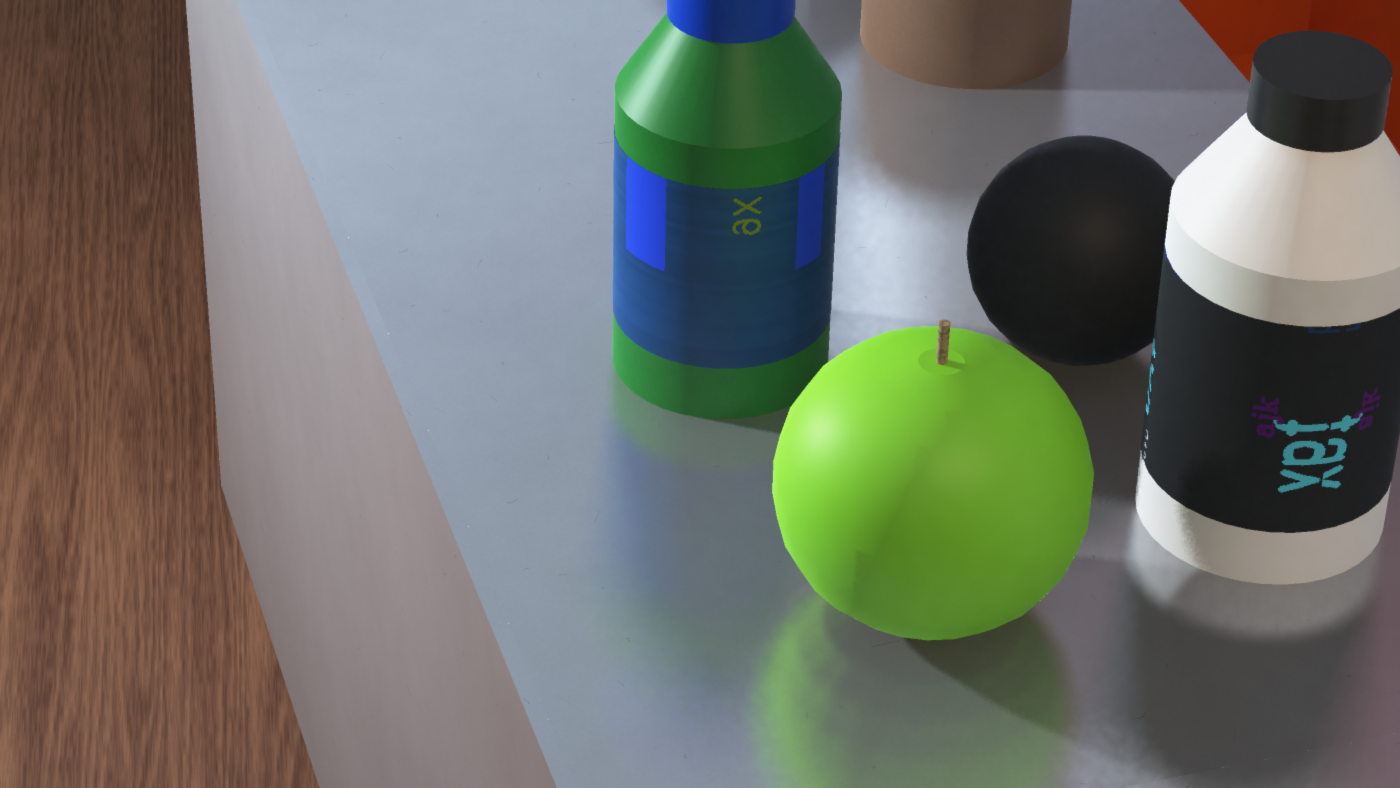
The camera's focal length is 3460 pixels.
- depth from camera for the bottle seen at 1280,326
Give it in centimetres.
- 75.3 centimeters
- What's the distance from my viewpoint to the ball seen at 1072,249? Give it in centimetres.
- 82.7 centimeters
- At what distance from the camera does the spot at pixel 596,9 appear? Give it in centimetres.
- 100.7 centimeters
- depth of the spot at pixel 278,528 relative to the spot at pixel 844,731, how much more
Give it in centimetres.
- 34.9 centimeters
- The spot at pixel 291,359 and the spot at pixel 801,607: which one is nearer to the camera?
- The spot at pixel 801,607
